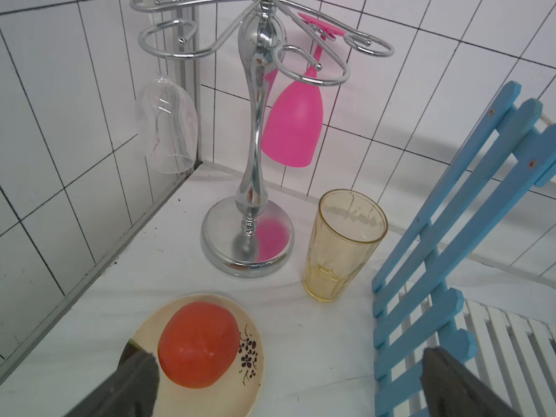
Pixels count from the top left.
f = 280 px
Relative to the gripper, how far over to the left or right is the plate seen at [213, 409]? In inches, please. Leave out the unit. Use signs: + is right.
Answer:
-2.5
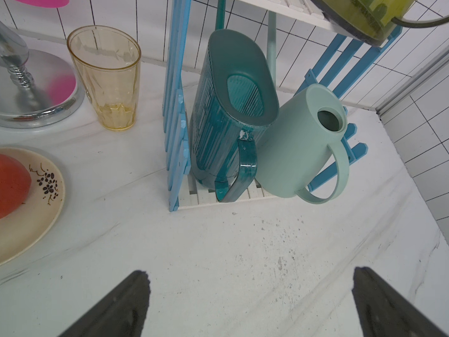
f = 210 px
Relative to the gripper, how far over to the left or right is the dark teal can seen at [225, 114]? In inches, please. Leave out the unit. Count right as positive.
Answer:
-0.7
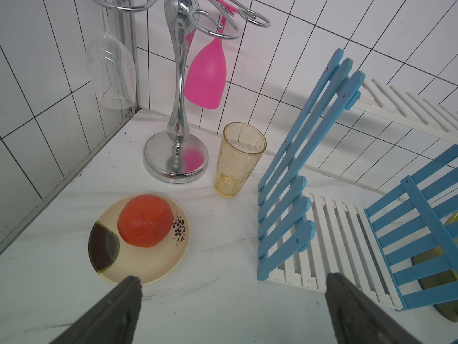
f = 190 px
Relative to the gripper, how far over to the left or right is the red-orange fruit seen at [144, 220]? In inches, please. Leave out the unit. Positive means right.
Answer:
-4.6
